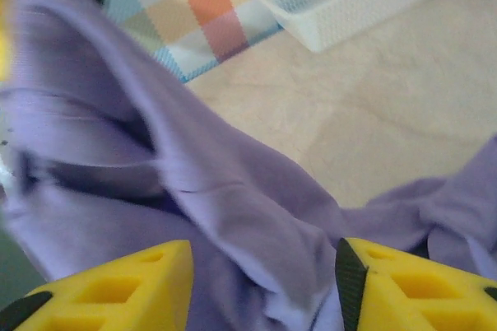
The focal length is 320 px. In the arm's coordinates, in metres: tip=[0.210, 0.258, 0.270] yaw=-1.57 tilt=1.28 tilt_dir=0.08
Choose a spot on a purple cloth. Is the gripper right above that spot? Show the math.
Purple cloth: at (128, 168)
Where the gripper would land: below the image
Error right in the image ≈ -0.048 m
Error up in the image ≈ 0.035 m
Image right, in the arm's axes = (cos(yaw), sin(yaw)) = (cos(-1.57), sin(-1.57)) = (0.001, -1.000)
Image up, in the arm's axes = (-sin(yaw), cos(yaw)) = (1.000, 0.001)
Move = error right × image right + error up × image up = -0.048 × (0.001, -1.000) + 0.035 × (1.000, 0.001) = (0.035, 0.048) m
Goal = tip + move = (0.210, 0.258) + (0.035, 0.048) = (0.245, 0.306) m
Distance to move = √(0.035² + 0.048²) = 0.059 m
Lined up (within 0.02 m)? 0.059 ≥ 0.02, so no
